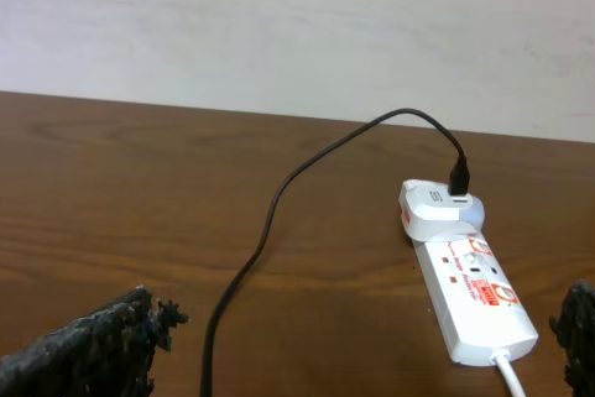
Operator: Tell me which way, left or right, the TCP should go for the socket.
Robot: right
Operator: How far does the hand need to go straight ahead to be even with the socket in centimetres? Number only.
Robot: 16.9
